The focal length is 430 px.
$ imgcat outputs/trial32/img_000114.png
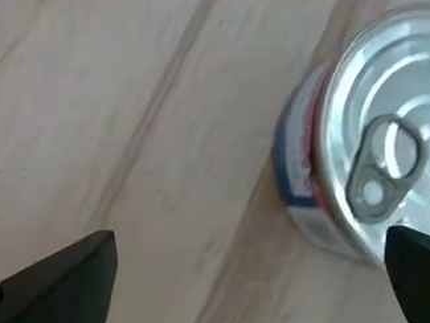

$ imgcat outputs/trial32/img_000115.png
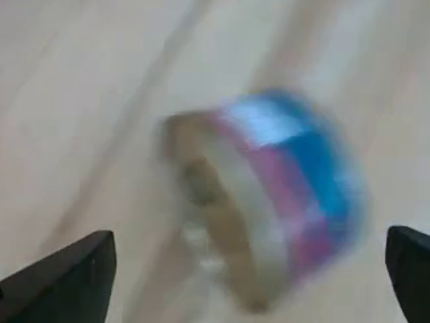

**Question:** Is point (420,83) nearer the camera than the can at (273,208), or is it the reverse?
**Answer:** The can at (273,208).

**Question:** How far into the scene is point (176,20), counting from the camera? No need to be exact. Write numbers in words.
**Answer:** Twenty-one centimetres.

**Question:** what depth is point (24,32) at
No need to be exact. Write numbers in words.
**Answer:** Nineteen centimetres.

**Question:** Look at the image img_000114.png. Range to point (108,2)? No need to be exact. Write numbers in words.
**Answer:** Fifteen centimetres.

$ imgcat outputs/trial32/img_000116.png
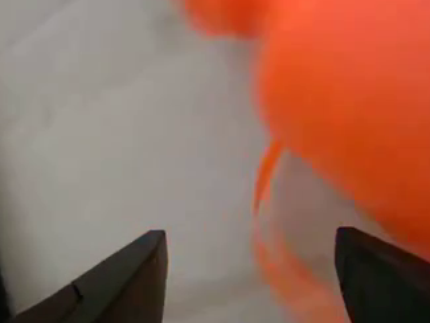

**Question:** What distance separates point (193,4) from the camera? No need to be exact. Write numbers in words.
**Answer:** Sixteen centimetres.

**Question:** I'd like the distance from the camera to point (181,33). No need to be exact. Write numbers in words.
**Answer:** Sixteen centimetres.

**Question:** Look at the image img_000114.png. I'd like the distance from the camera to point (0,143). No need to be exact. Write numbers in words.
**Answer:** Thirteen centimetres.

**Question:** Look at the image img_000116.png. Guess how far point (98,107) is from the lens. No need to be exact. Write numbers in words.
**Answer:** Eighteen centimetres.

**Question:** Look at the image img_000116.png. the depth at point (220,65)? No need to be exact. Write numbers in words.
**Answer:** Sixteen centimetres.

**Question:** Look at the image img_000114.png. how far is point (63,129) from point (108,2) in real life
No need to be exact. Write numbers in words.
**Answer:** Five centimetres.

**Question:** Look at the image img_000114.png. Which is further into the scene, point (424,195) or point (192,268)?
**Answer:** Point (192,268).

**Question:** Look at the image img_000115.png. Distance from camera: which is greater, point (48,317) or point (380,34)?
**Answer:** Point (380,34).

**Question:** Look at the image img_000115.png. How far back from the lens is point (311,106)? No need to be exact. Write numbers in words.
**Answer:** Twenty-three centimetres.

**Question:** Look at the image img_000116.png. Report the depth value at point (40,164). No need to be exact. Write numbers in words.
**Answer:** Nineteen centimetres.

